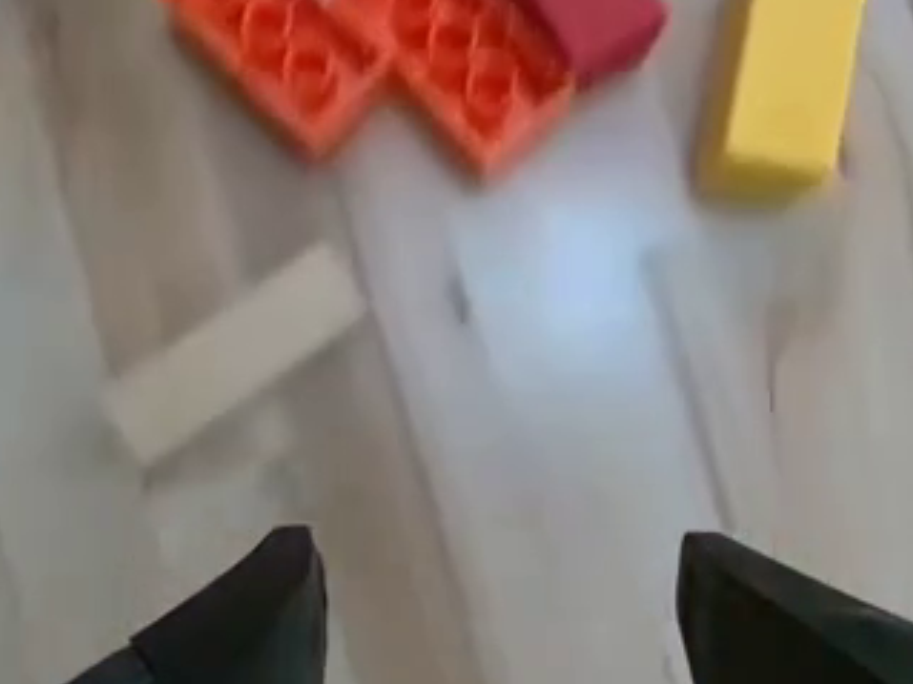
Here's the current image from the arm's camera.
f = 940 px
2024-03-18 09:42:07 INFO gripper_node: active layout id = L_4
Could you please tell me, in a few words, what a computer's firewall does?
Filters network traffic
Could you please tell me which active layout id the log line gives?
The active layout id is L_4.
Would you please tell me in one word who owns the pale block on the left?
Unknown
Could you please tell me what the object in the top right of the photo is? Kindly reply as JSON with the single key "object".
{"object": "yellow block"}
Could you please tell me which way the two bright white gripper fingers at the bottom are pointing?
The fingers are black, pointing inward and upward.
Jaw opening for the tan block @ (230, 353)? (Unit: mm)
about 24 mm
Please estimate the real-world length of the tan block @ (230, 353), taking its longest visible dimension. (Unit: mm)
about 76 mm
